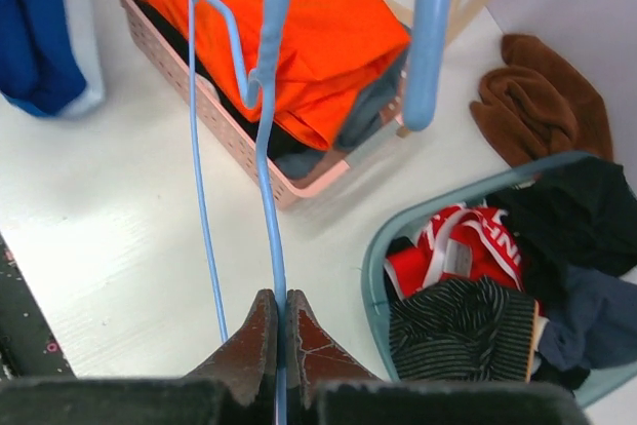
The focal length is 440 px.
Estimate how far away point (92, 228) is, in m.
0.452
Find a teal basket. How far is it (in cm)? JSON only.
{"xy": [405, 225], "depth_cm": 44.4}
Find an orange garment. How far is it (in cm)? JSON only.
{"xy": [345, 36], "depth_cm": 44.1}
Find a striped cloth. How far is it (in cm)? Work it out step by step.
Position in the image: (463, 323)
Opposite edges: (390, 329), (532, 329)
Apparent size = 532 - 390 = 142 px
Physical size: about 12.4 cm
Depth = focal length * physical size / apparent size = 440 * 12.4 / 142 = 38.4 cm
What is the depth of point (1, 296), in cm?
43.3
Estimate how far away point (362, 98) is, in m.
0.492
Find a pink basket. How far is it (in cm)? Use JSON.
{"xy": [290, 190], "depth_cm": 42.0}
